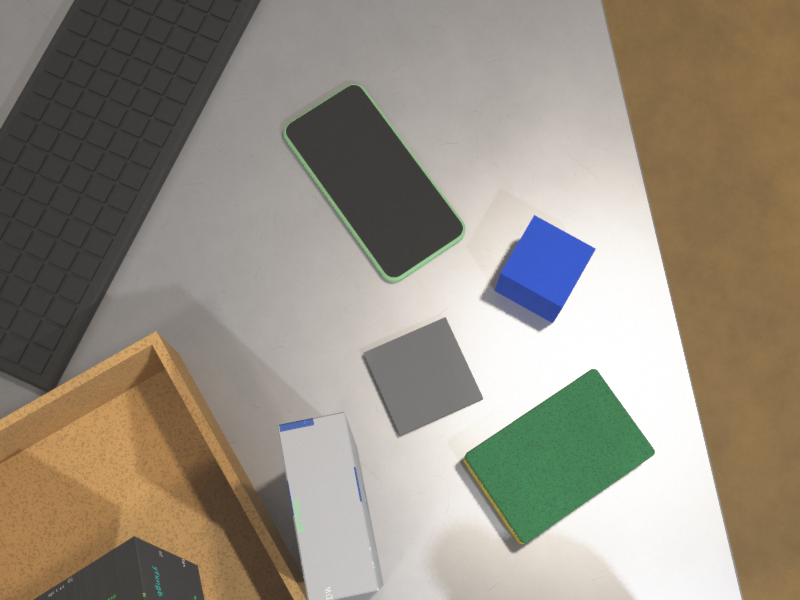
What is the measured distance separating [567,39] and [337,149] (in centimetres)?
20.4

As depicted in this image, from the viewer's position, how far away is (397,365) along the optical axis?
0.787 m

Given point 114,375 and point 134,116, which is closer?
point 114,375

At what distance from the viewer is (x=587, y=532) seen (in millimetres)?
766

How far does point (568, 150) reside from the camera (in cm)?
83.5

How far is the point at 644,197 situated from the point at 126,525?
1.477ft

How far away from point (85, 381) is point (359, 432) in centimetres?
19.5

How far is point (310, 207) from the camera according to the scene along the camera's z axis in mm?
824

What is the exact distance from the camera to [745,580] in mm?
1439

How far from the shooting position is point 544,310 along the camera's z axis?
78.4 cm

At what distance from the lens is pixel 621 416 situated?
0.759 m

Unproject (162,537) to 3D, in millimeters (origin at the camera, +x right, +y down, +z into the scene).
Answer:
(-167, 167, 762)

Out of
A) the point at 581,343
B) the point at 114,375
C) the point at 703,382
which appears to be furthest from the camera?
the point at 703,382

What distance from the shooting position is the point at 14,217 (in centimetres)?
80.7

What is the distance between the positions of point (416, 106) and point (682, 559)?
0.389 metres

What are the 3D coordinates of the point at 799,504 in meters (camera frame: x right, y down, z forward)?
(0.538, 0.275, 1.463)
